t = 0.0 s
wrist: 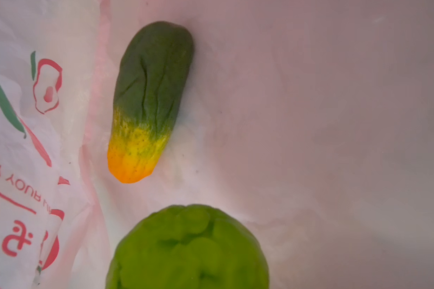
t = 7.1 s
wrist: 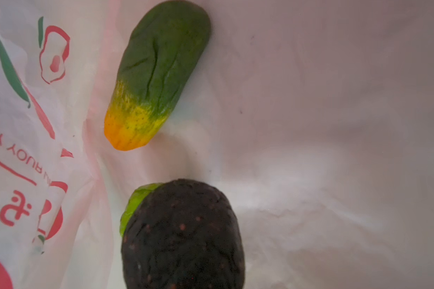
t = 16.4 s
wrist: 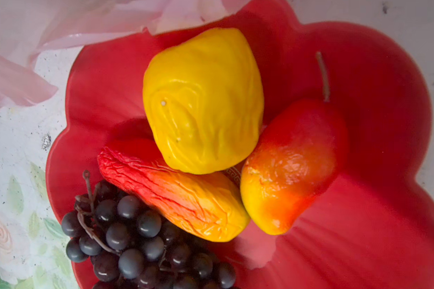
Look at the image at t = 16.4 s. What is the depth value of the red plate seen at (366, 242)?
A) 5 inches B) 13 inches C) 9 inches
A
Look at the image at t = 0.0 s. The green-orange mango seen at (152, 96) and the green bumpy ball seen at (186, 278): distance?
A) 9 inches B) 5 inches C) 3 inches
B
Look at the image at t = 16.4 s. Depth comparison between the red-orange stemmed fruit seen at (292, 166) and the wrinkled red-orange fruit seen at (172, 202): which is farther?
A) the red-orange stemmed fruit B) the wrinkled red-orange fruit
B
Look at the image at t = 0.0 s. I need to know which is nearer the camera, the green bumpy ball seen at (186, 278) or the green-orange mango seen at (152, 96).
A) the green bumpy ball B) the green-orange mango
A
